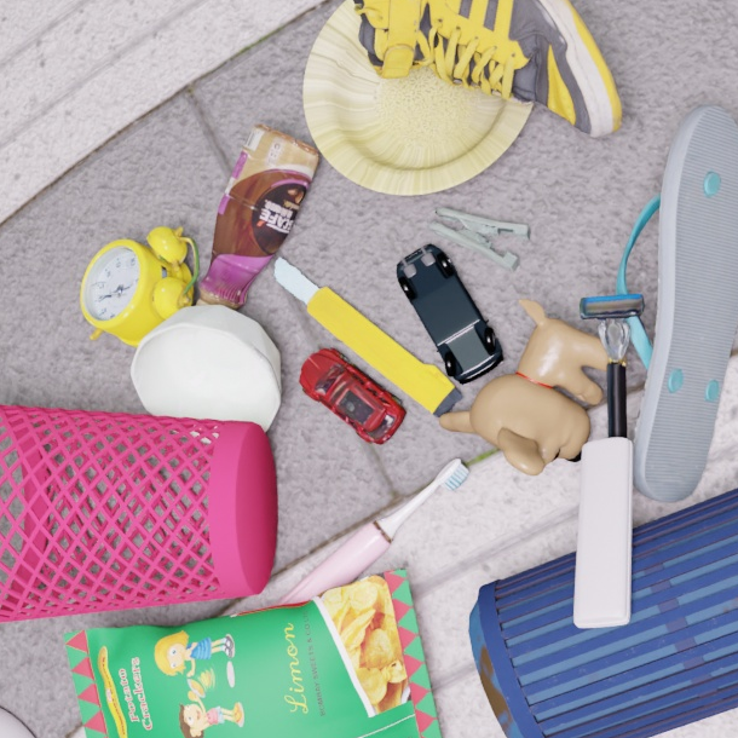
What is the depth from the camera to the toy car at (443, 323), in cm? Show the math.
Edge pixels: (416, 250), (481, 376)
Physical size across the line of sight ≈ 10.7 cm
Apparent size = √((481 − 416)² + (376 − 250)²) = 142 px
Focal length ≈ 1110 px
Depth = focal length × physical size ÷ apparent size = 1110 × 10.7 ÷ 142 = 83.6 cm
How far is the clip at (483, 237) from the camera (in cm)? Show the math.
Edge pixels: (430, 223), (519, 260)
Physical size across the line of sight ≈ 7.3 cm
Apparent size = √((519 − 430)² + (260 − 223)²) = 96 px
Depth = focal length × physical size ÷ apparent size = 1110 × 7.3 ÷ 96 = 84.4 cm
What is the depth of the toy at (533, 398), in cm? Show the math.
Edge pixels: (590, 334), (514, 468)
Physical size across the line of sight ≈ 10.8 cm
Apparent size = √((590 − 514)² + (468 − 334)²) = 154 px
Depth = focal length × physical size ÷ apparent size = 1110 × 10.8 ÷ 154 = 77.8 cm
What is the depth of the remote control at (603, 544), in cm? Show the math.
Edge pixels: (603, 438), (602, 628)
Physical size across the line of sight ≈ 11.8 cm
Apparent size = √((603 − 602)² + (628 − 438)²) = 190 px
Depth = focal length × physical size ÷ apparent size = 1110 × 11.8 ÷ 190 = 68.9 cm
